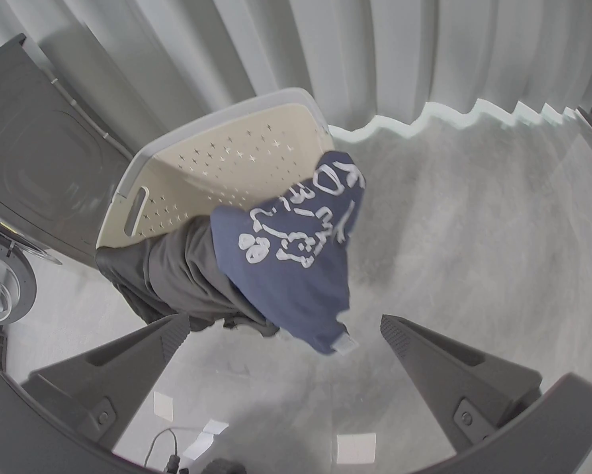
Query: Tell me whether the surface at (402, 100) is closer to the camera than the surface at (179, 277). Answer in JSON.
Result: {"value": false}
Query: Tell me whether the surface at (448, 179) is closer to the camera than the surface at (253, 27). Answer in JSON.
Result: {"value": false}
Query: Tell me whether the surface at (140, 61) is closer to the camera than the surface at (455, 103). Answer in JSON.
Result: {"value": true}
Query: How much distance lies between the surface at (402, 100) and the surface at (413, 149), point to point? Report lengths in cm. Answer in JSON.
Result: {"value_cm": 17.1}
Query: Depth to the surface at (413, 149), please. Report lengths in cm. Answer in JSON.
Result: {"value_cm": 60.8}
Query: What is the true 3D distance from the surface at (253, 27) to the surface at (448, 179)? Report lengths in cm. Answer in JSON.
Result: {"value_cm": 69.1}
